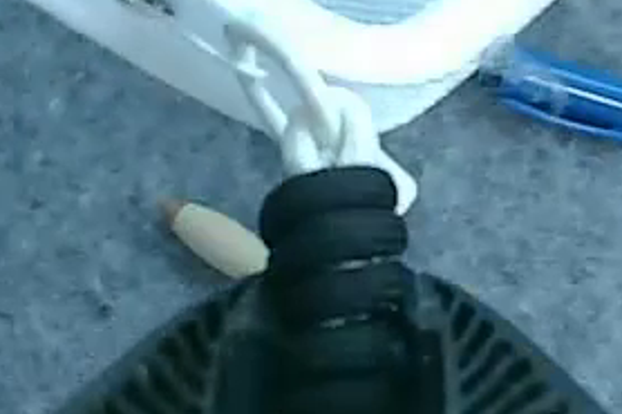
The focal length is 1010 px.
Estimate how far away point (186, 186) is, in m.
0.24
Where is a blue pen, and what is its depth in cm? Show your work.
Pixel: (558, 92)
Edge pixels: (563, 126), (582, 66)
Size in the image = sqrt((582 - 563)**2 + (126 - 66)**2) = 63 px
Physical size ~ 1.5 cm
Depth = focal length * physical size / size in the image = 1010 * 1.5 / 63 = 24.0 cm
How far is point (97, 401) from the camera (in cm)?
9.8
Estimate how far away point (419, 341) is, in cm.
11.5
